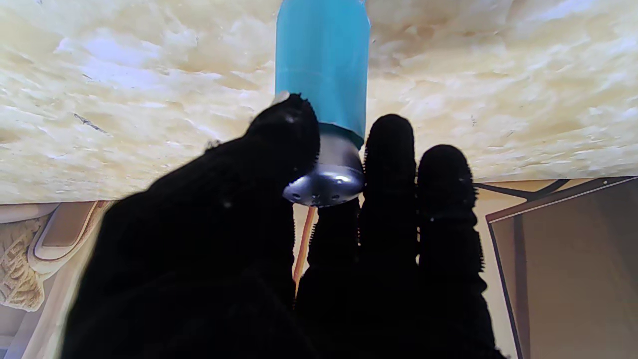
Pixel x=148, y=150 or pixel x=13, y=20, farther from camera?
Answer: pixel x=148, y=150
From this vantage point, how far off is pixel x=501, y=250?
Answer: 12.7 in
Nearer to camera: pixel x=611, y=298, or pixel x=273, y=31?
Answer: pixel x=273, y=31
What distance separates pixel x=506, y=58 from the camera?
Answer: 6.1 in
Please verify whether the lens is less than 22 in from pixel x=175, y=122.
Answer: yes
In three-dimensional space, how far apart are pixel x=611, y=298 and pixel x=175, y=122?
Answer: 18.4 in
